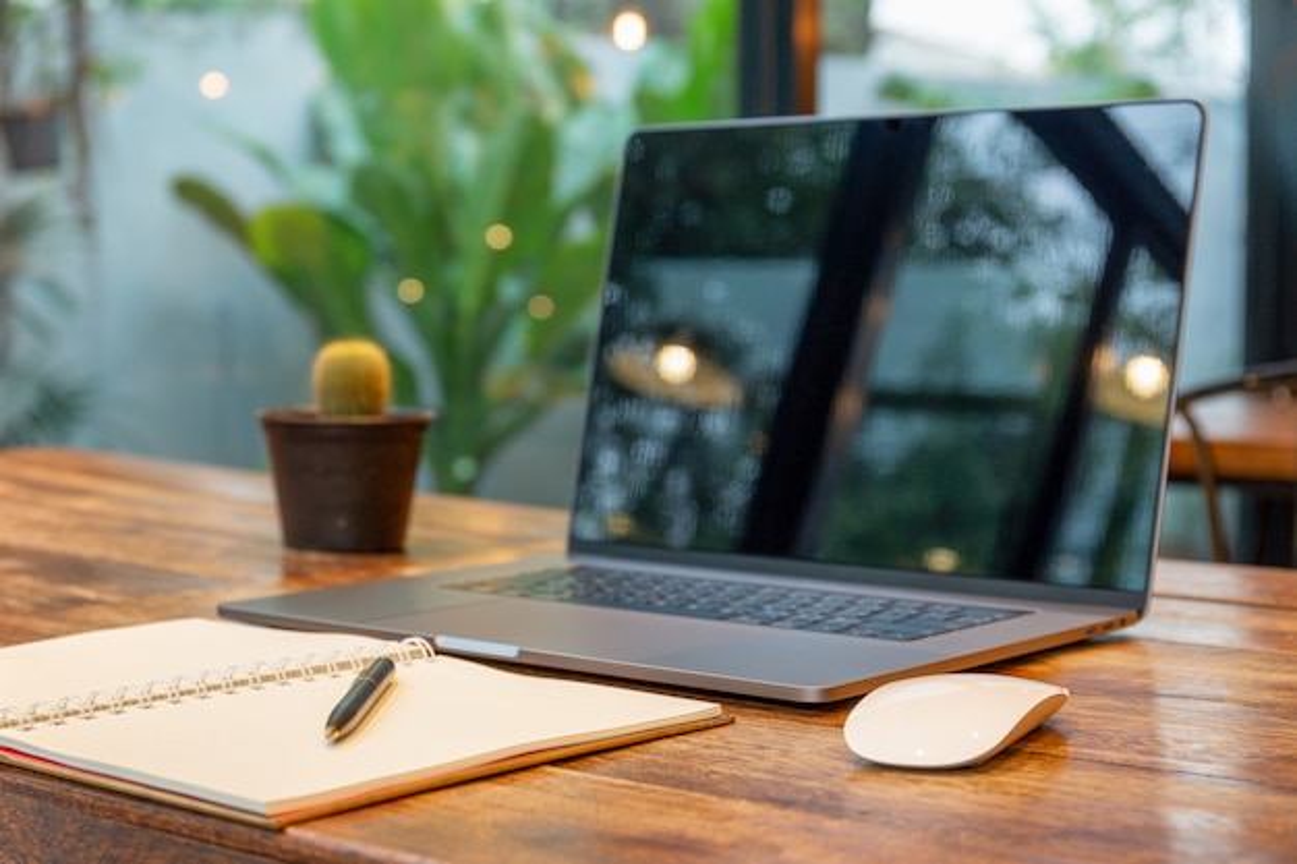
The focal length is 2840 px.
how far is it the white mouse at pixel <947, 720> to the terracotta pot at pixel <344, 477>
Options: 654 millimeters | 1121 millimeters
654 millimeters
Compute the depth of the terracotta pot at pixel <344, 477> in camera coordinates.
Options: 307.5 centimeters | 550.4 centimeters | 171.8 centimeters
171.8 centimeters
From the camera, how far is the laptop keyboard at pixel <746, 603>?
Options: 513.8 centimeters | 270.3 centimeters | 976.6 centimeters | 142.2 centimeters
142.2 centimeters
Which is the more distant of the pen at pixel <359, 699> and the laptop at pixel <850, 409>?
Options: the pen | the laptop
the laptop
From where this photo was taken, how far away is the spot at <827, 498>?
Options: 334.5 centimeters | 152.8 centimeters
152.8 centimeters
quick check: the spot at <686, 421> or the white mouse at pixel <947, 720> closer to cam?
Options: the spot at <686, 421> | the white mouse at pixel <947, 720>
the white mouse at pixel <947, 720>
